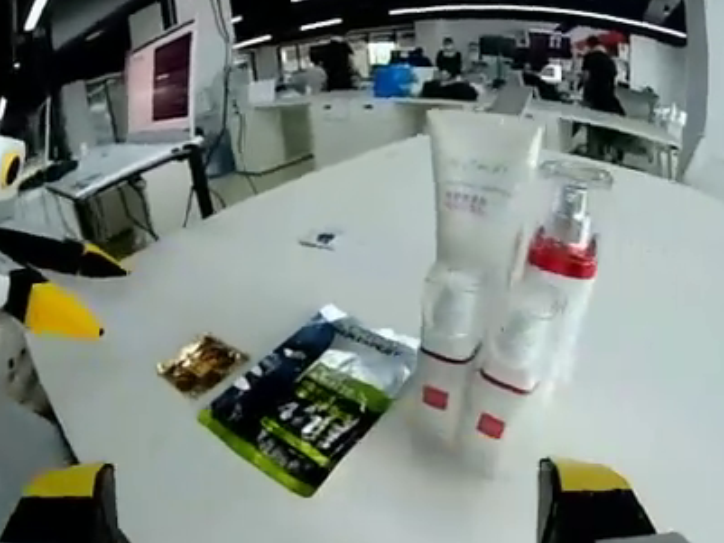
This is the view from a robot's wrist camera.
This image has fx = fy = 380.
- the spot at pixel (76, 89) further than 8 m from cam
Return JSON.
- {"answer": false}
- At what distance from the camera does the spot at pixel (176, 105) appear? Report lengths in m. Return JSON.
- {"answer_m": 0.63}
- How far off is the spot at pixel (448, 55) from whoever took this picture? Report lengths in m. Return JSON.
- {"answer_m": 4.92}
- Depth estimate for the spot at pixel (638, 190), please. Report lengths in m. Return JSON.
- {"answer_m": 0.67}
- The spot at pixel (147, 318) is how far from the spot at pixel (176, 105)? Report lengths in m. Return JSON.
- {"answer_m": 0.47}
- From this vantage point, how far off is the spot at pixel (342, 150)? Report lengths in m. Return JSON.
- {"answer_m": 2.89}
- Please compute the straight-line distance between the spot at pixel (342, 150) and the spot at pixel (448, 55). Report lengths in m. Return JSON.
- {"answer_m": 3.37}
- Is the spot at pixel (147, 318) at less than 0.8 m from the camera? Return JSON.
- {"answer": true}
